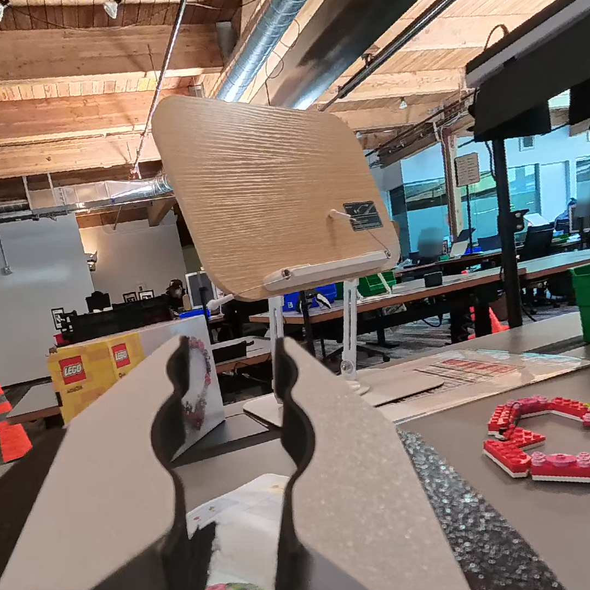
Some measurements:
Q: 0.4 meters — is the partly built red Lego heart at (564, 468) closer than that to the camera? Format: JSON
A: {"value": true}
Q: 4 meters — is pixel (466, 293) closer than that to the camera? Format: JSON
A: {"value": true}
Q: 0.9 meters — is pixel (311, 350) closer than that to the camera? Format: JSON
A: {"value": false}
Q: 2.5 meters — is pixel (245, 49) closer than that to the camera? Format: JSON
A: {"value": false}
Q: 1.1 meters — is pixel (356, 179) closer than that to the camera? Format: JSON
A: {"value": true}
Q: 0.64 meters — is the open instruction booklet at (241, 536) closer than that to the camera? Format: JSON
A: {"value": true}
